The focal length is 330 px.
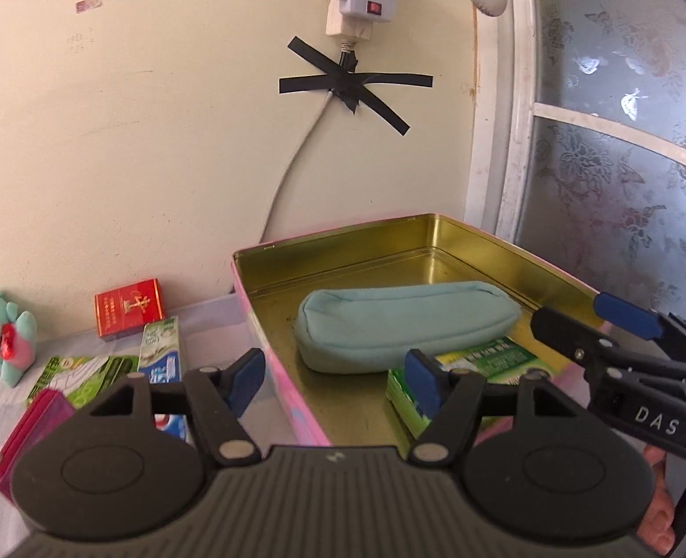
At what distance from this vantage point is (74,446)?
0.152 ft

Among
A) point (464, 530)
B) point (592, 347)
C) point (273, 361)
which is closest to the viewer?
point (464, 530)

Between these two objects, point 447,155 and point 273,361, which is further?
point 447,155

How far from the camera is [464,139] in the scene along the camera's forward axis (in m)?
0.479

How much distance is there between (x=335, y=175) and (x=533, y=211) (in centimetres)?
34.0

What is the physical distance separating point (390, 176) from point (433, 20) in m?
0.256

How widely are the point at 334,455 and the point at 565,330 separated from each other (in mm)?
132

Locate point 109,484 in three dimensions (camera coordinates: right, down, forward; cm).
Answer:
(-4.4, 3.9, 4.1)

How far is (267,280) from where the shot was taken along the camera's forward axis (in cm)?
38.3

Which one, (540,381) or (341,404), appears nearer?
(540,381)

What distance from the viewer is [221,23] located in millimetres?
251

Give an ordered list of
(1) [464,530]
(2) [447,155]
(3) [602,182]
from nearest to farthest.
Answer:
(1) [464,530] < (3) [602,182] < (2) [447,155]

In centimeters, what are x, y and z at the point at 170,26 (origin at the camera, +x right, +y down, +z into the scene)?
(-17.5, -26.1, 22.6)

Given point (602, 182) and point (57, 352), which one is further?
point (602, 182)

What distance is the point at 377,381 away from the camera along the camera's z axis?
0.264 m

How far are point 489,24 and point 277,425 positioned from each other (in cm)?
59.9

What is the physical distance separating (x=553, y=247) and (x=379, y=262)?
300mm

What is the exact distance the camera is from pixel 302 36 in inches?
11.75

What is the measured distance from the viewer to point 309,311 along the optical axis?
0.286 metres

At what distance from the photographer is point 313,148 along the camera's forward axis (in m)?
0.373

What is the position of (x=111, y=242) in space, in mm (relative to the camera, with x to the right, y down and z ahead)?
(-258, -41, 300)

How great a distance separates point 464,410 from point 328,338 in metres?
0.190

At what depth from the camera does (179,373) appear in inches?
8.27
